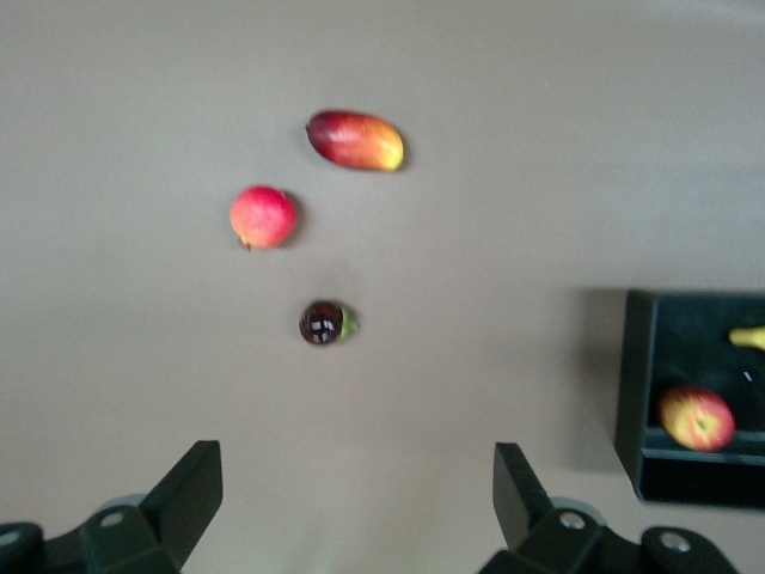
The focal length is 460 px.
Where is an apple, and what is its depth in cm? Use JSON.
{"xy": [695, 417], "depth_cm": 52.7}
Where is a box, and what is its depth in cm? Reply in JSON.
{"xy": [634, 383], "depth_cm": 54.0}
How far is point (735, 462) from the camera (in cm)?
57.3
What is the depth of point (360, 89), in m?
0.59
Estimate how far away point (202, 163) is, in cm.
63.4
